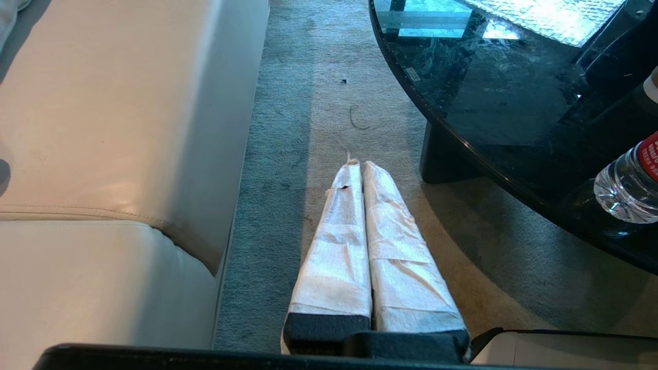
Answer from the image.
Which of the point at 250,243 and the point at 172,195 is at the front, depth-wise? Answer in a sentence.
The point at 172,195 is in front.

Compute the depth of the point at 535,142 in camera coordinates. Tell me briefly.
0.376 meters from the camera.

how far away is the point at 458,90 from the camera in this shot
Tell me briefly.
0.417 meters, roughly.

